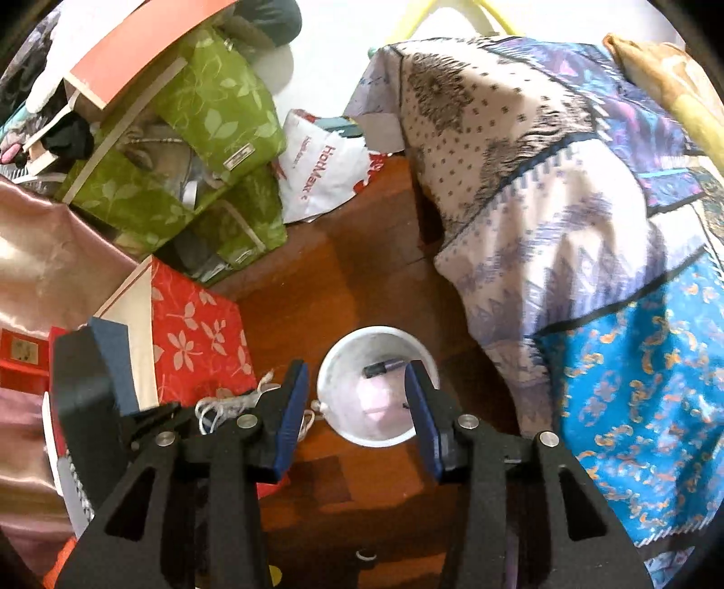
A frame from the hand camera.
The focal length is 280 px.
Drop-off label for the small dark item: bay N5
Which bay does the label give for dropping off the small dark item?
The label gives bay N5.
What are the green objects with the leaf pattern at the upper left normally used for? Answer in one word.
Storage
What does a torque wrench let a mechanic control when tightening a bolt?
It lets the mechanic control how much turning force is applied to the bolt.
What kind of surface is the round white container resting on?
It is resting on a brown, wood-look floor.
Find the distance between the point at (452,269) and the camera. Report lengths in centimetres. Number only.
25.0
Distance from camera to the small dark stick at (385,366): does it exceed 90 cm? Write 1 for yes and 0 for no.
0
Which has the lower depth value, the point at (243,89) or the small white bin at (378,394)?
point at (243,89)
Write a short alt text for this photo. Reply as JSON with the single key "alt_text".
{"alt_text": "View from above between two dark gripper fingers of a round white container on a brown floor, with patterned fabric, green floral bags and a red floral box nearby."}
